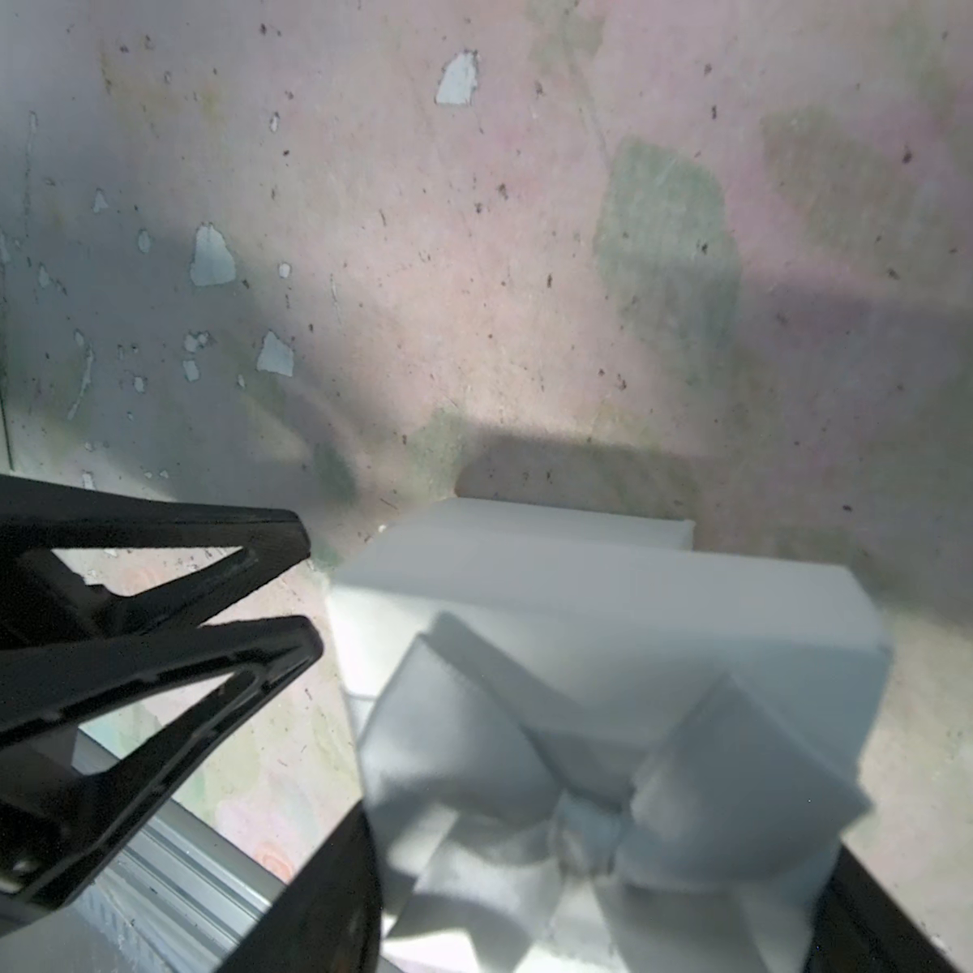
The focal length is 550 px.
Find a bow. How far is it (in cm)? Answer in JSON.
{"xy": [457, 775], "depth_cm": 7.0}
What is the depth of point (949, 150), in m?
0.102
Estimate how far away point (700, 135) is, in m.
0.116
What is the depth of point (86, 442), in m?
0.226
